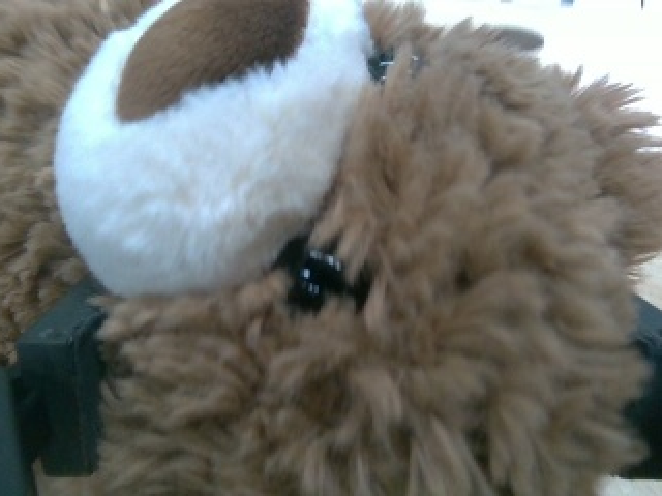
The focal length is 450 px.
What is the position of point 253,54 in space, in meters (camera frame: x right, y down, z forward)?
(-0.012, -0.029, 0.067)

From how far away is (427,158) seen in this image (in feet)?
0.220

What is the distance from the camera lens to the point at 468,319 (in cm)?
6.3

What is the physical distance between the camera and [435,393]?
2.46 inches

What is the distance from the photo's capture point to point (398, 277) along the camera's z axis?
0.064 meters

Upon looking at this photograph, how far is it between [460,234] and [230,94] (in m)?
0.039

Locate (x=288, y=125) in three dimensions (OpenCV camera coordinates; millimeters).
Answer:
(-6, -18, 66)

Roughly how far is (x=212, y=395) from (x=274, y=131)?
39mm

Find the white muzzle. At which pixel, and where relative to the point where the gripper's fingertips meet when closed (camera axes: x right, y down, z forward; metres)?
[199,164], offset (-0.019, -0.019, -0.048)

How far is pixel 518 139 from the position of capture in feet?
0.224

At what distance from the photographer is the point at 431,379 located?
6.3 centimetres

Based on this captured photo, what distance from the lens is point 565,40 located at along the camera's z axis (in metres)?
0.335

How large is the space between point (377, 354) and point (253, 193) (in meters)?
0.029

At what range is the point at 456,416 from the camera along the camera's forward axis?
0.063 m

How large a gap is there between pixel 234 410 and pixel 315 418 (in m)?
0.011
